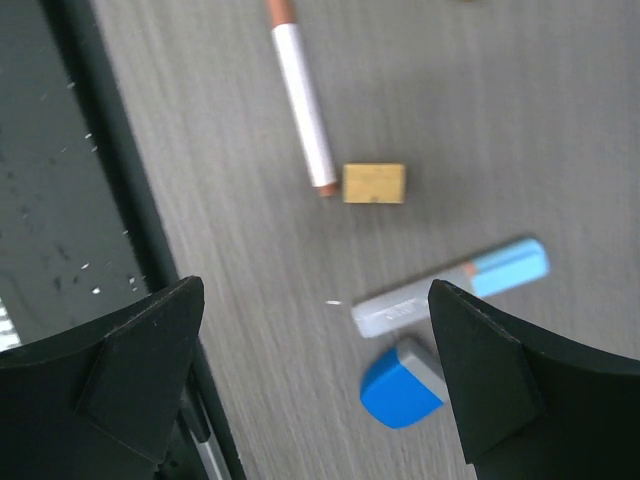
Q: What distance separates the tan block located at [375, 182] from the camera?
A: 21.8 centimeters
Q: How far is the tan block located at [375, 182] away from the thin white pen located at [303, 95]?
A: 6.2 centimeters
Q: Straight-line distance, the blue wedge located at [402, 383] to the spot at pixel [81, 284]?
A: 22.1 centimeters
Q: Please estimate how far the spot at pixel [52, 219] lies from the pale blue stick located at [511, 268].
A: 28.4 centimeters
